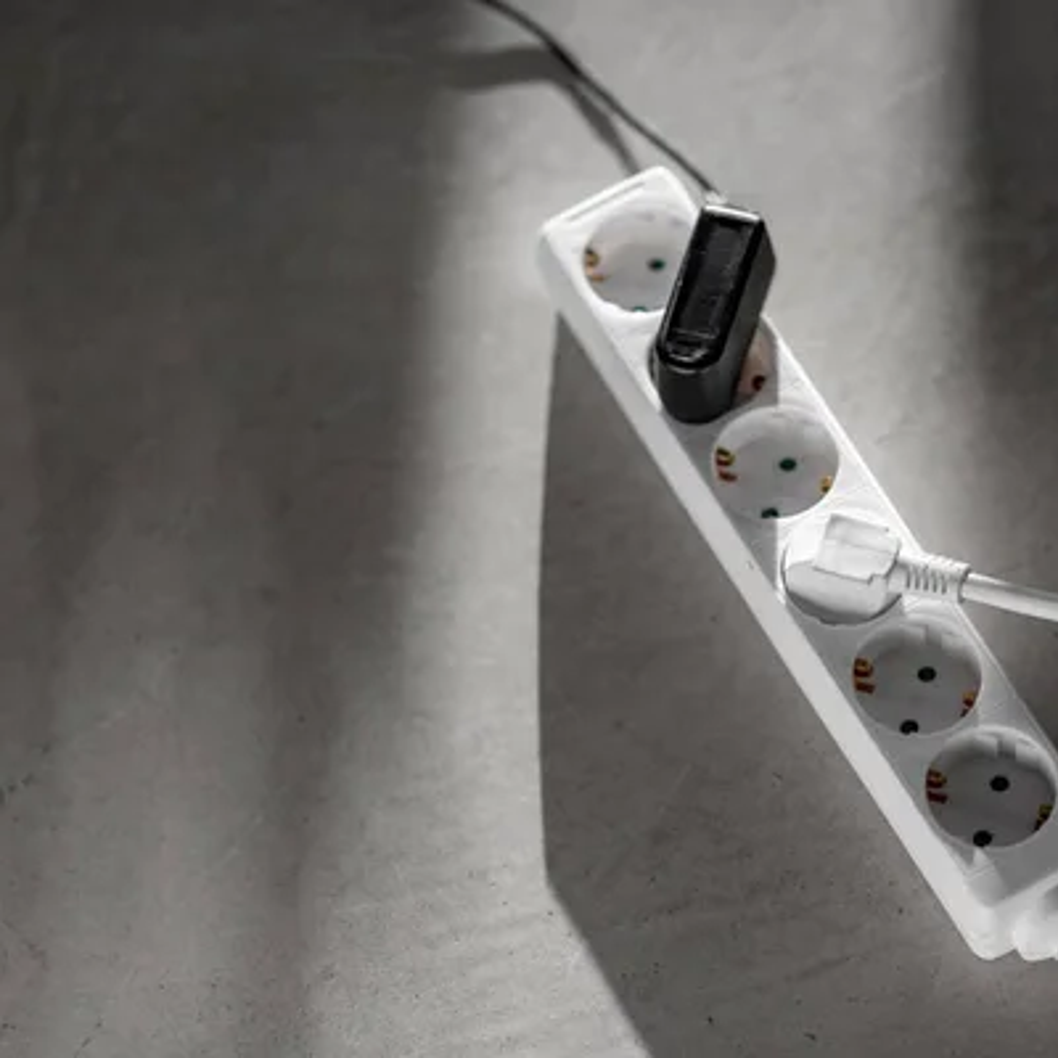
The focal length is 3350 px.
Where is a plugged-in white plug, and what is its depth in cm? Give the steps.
Location: (884, 562)
Edge pixels: (821, 540), (961, 585)
Apparent size = √((961 − 821)² + (585 − 540)²) = 147 px
Actual size ≈ 4.5 cm
Distance from the camera = focal length × actual size / apparent size = 3350 × 4.5 / 147 = 102.6 cm
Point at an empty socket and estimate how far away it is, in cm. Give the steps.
Location: (990, 789)
Edge pixels: (927, 789), (1056, 792)
Apparent size = √((1056 − 927)² + (792 − 789)²) = 129 px
Actual size ≈ 4.0 cm
Distance from the camera = focal length × actual size / apparent size = 3350 × 4.0 / 129 = 103.9 cm
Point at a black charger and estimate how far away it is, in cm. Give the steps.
Location: (712, 313)
Edge pixels: (683, 421), (741, 210)
Apparent size = √((741 − 683)² + (421 − 210)²) = 219 px
Actual size ≈ 7.0 cm
Distance from the camera = focal length × actual size / apparent size = 3350 × 7.0 / 219 = 107.1 cm
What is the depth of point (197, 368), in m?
1.150
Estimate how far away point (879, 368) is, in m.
1.142
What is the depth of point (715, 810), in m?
1.061
